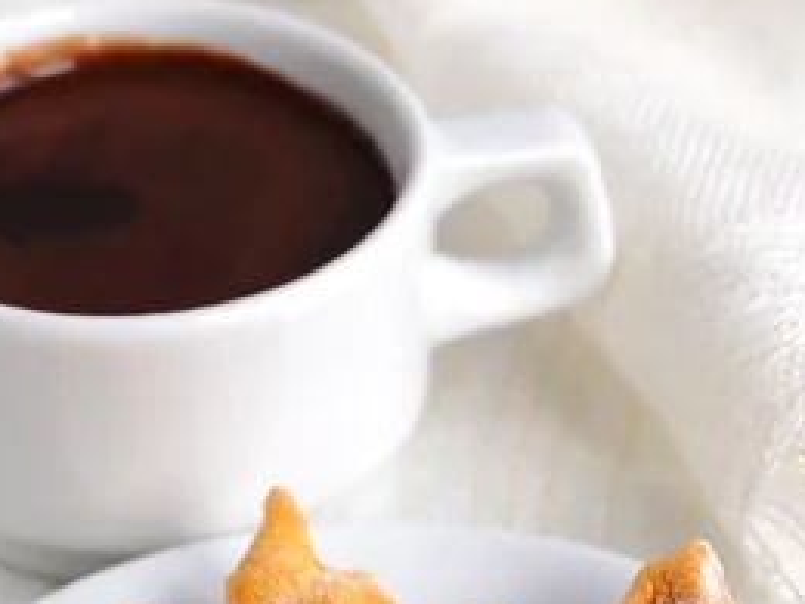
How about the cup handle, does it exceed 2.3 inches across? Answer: Nope.
